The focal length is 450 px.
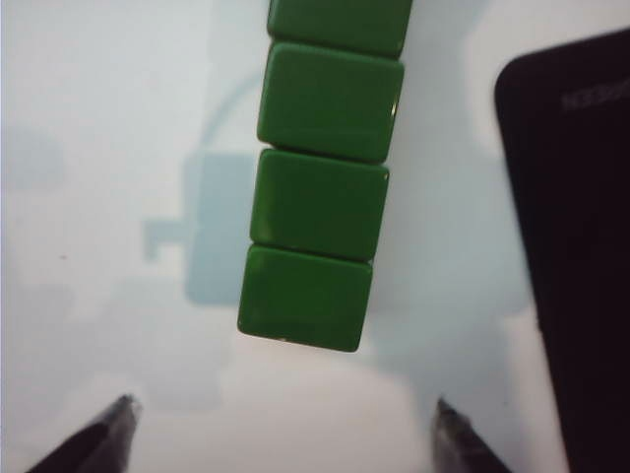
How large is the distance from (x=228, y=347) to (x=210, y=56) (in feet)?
0.42

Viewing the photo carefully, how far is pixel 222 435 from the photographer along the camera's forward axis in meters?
0.21

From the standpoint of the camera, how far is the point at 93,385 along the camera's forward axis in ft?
0.70

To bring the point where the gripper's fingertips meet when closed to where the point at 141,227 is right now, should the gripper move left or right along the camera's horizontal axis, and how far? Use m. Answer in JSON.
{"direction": "left", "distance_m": 0.071}

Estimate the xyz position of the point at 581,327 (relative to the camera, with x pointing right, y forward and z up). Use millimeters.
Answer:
(110, 192, -38)

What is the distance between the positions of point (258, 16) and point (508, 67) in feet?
0.34

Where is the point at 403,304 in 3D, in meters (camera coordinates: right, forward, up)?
(0.035, 0.199, -0.029)

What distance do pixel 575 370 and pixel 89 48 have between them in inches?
9.79

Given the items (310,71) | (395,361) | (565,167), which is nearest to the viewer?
(310,71)

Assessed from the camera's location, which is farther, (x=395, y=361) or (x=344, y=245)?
(x=395, y=361)

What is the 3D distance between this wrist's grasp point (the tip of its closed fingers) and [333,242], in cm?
6.7

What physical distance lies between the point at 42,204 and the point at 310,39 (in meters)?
0.14

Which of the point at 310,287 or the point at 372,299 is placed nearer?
the point at 310,287

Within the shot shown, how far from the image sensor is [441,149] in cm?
18.7

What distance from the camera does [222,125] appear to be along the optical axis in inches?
7.47

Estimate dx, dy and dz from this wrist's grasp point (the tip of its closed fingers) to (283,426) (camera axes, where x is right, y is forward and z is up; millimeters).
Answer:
(-9, 117, -51)

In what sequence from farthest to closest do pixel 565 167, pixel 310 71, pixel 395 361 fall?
pixel 395 361 > pixel 565 167 > pixel 310 71

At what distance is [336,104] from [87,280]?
0.14 m

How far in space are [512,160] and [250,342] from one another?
0.14m

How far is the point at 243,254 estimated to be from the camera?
198 millimetres

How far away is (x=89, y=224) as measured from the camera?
0.20 meters

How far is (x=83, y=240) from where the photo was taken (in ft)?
0.66

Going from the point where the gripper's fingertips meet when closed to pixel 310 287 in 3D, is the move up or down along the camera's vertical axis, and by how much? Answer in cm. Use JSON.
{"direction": "up", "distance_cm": 2.1}

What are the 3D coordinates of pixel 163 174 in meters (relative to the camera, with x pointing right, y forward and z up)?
(-0.069, 0.194, 0.027)

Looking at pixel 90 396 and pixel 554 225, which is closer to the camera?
pixel 554 225

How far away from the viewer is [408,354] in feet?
0.66

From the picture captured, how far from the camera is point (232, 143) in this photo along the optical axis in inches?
7.51
